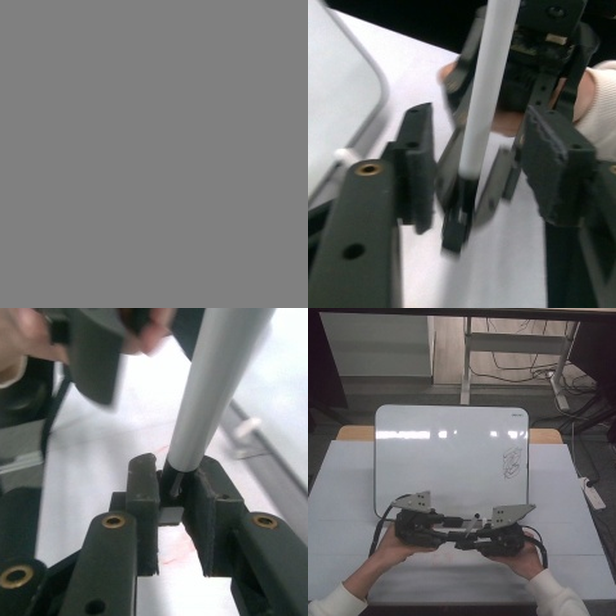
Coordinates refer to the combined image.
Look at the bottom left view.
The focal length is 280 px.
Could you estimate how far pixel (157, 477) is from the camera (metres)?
around 0.100 m

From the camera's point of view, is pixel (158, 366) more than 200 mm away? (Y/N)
Y

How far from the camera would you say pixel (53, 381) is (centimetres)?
around 42.2 cm

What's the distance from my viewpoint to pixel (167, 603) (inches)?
around 7.0 in

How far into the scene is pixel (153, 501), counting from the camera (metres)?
around 0.079 m

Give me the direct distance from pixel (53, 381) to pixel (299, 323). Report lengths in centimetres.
around 39.5 cm

